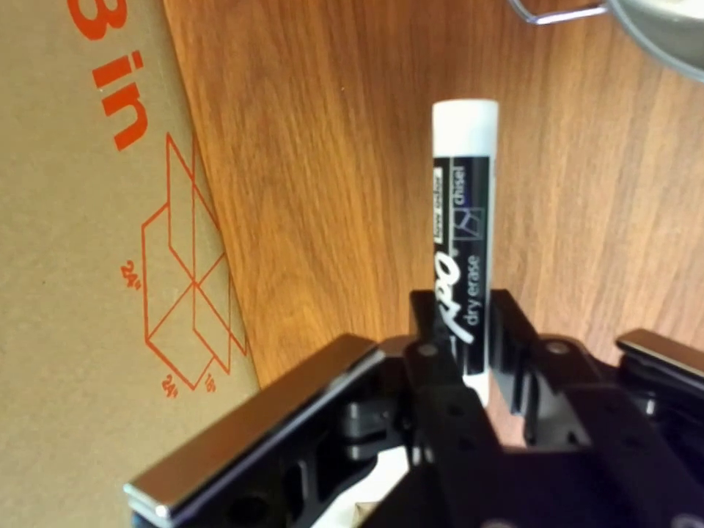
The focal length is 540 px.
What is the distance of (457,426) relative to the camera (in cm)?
9.2

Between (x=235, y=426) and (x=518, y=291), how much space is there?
19.4 cm

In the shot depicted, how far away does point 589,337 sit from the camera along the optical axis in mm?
270

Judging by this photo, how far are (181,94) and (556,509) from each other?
24.0cm

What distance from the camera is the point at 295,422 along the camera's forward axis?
0.10m

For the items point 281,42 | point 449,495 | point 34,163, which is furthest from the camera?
point 281,42

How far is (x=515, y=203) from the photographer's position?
0.24m

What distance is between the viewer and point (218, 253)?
310mm

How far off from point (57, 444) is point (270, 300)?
135 millimetres

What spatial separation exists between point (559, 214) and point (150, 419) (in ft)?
0.70

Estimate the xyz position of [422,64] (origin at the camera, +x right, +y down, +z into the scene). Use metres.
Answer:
(0.028, -0.080, 0.214)

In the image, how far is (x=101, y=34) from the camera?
8.22 inches

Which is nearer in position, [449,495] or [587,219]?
[449,495]

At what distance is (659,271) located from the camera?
23.7cm

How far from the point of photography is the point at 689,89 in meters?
0.19

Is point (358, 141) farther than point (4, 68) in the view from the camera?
Yes

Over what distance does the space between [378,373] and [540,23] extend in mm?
146

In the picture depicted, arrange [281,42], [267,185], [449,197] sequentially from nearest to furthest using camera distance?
[449,197] → [281,42] → [267,185]

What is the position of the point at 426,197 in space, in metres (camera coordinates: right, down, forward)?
(0.035, -0.031, 0.249)

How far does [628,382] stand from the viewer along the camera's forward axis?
12.3 centimetres

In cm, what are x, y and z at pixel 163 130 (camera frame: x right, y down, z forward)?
(-8.6, -6.2, 25.3)

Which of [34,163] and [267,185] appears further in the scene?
[267,185]

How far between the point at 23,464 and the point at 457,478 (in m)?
0.17
